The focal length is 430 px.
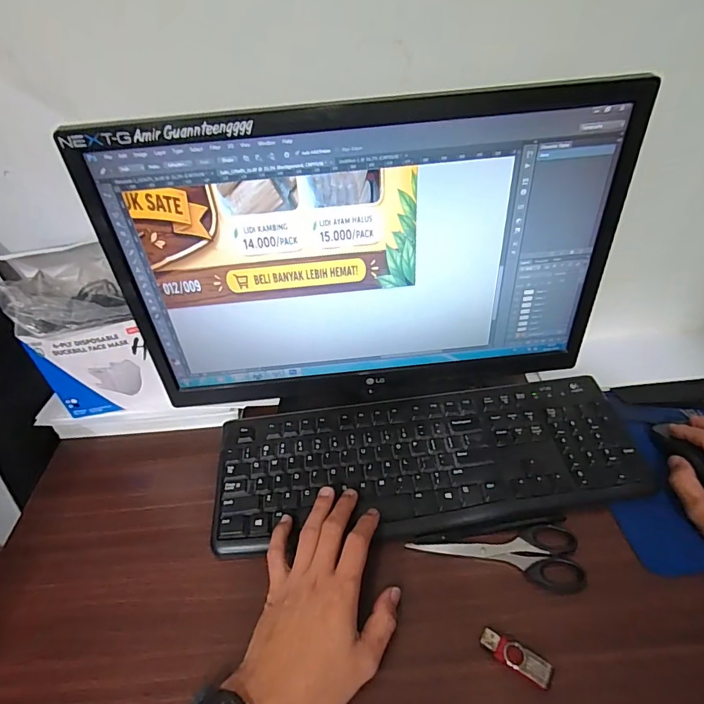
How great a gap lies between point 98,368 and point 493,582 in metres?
0.450

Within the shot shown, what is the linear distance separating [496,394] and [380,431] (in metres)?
0.147

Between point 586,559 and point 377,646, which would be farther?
point 586,559

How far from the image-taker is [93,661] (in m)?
0.359

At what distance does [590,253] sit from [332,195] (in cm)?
24.1

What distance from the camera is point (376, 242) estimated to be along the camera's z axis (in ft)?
1.236

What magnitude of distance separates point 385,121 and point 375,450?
315 mm

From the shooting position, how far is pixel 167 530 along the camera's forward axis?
0.459 meters

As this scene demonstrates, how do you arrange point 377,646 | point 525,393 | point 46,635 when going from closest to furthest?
point 377,646 → point 46,635 → point 525,393

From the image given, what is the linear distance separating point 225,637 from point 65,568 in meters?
0.181

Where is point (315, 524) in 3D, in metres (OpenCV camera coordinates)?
(-0.033, 0.153, 0.385)

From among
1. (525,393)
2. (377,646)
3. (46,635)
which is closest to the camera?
(377,646)

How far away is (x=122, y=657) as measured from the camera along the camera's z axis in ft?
1.190

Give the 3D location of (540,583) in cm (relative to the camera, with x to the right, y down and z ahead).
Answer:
(16.7, 20.5, 38.3)

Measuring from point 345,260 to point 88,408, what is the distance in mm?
358

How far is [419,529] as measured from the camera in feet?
1.376

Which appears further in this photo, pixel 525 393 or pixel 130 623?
pixel 525 393

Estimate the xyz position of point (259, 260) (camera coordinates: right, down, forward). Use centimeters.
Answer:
(-8.1, -8.1, 38.2)

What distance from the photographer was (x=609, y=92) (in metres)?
0.319

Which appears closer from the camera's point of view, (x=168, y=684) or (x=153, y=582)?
(x=168, y=684)

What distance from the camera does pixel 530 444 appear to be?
18.39 inches

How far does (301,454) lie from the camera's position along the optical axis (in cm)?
47.2

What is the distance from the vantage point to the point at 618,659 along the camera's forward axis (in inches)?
13.36
